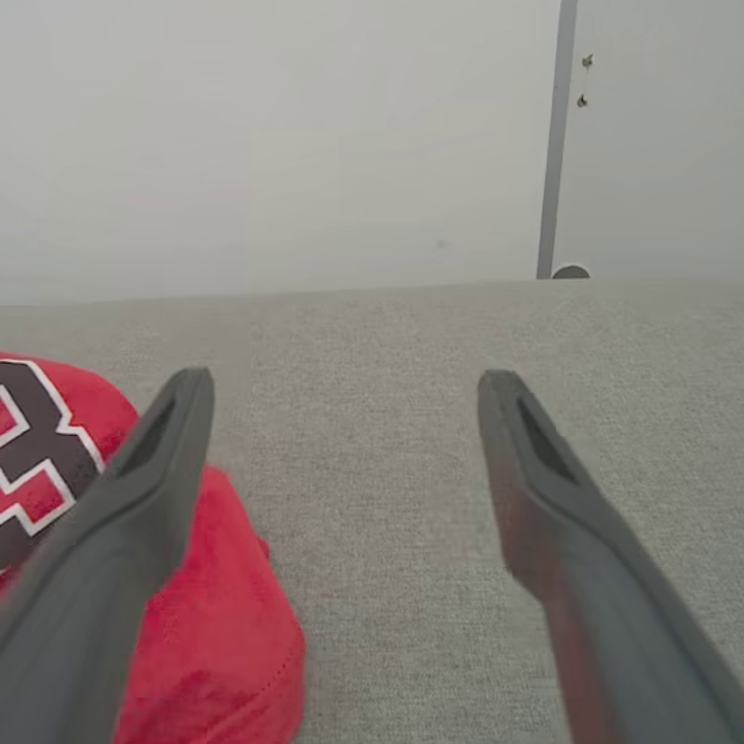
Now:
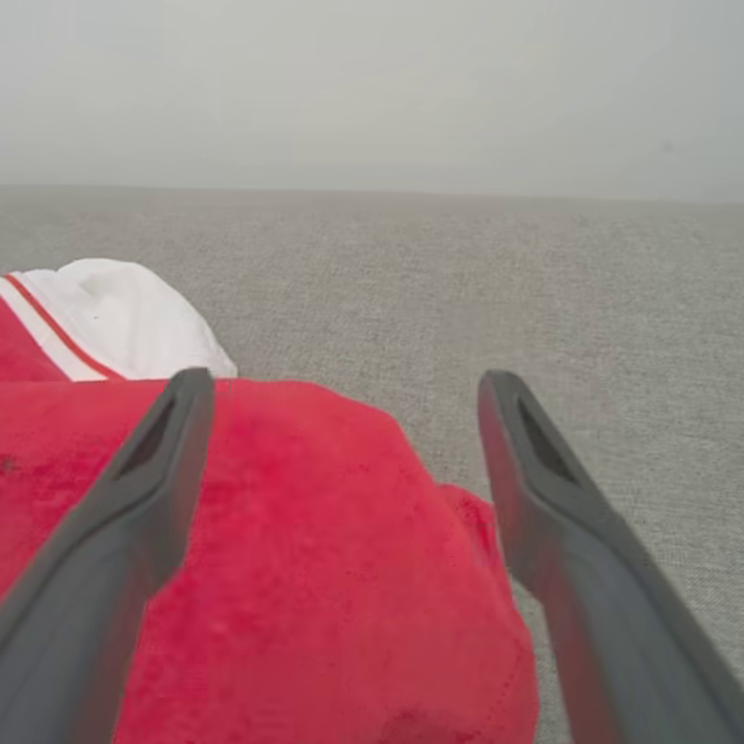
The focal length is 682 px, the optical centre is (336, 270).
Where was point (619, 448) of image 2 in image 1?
[358, 468]
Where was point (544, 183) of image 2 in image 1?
[345, 282]
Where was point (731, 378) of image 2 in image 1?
[449, 406]
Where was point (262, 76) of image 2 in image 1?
[83, 202]
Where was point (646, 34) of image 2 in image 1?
[408, 154]
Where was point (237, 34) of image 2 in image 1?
[57, 166]
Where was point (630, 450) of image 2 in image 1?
[366, 467]
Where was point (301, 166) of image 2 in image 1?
[126, 283]
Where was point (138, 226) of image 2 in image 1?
out of view
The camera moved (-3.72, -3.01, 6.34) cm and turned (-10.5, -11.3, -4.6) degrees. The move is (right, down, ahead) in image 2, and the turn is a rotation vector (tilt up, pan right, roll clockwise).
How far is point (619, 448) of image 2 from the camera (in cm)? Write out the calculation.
In image 1: (358, 468)
Lens distortion: small
Without the rotation = (358, 468) rotated by (10.5, 11.3, 4.6) degrees = (481, 347)
Shift in x = 481 - 619 = -138 px
Pixels from centre = 481 - 336 = 145 px
Depth = (focal length * move right - pixels from centre * move ahead) / shift = (682 * (-3.72) - 145 * 6.34) / (-138) = (-2537.04 - 919.3) / (-138) = -3456.34 / (-138) = 25.0 cm
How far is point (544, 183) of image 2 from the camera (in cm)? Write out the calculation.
In image 1: (345, 282)
Lens distortion: small
Without the rotation = (345, 282) rotated by (10.5, 11.3, 4.6) degrees = (487, 161)
Shift in x = 487 - 544 = -57 px
Pixels from centre = 487 - 336 = 151 px
Depth = (focal length * move right - pixels from centre * move ahead) / shift = (682 * (-3.72) - 151 * 6.34) / (-57) = (-2537.04 - 957.34) / (-57) = -3494.38 / (-57) = 61.3 cm
